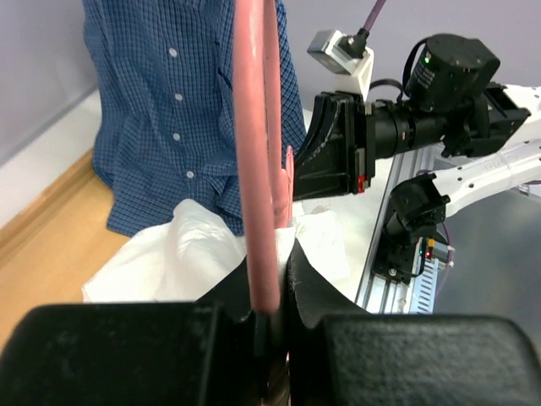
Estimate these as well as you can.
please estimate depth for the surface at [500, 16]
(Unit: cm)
58.9
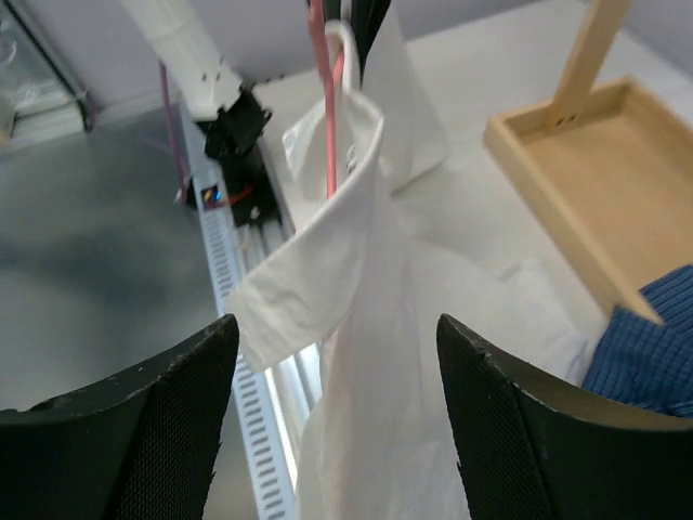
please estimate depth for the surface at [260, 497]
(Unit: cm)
43.7
